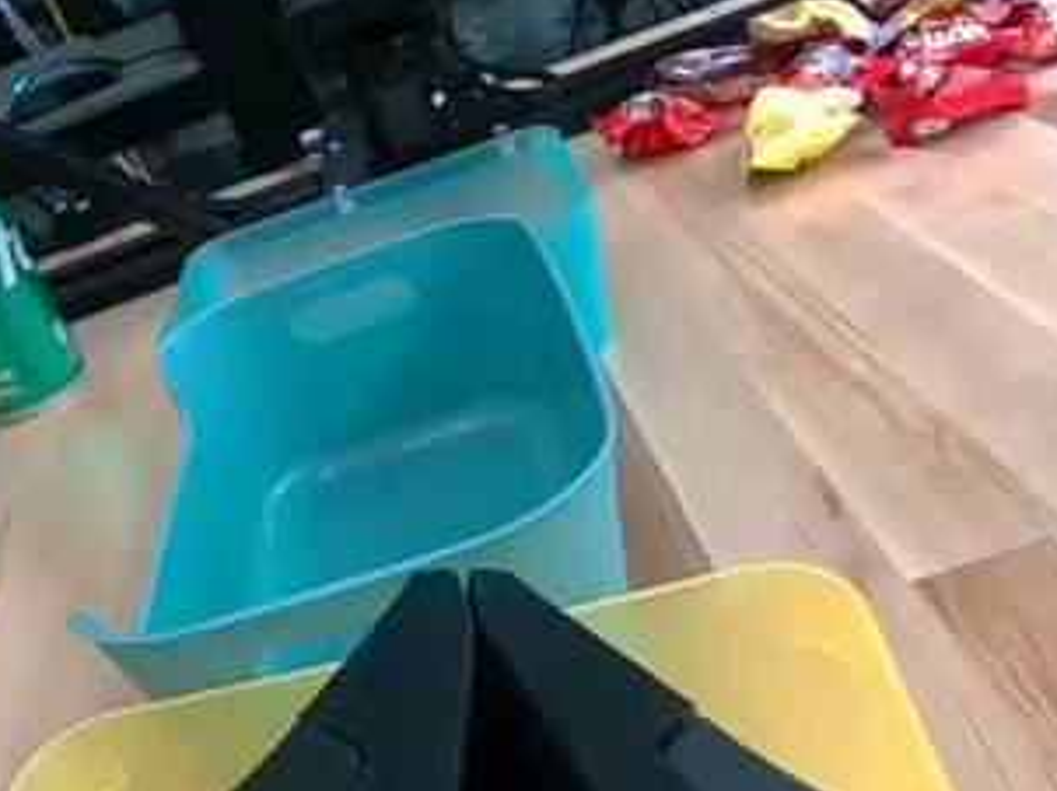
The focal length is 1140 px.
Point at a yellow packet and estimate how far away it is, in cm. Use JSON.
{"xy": [803, 124], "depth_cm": 54.3}
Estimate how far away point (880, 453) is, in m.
0.353
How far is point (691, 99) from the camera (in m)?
0.641
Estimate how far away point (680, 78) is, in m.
0.660
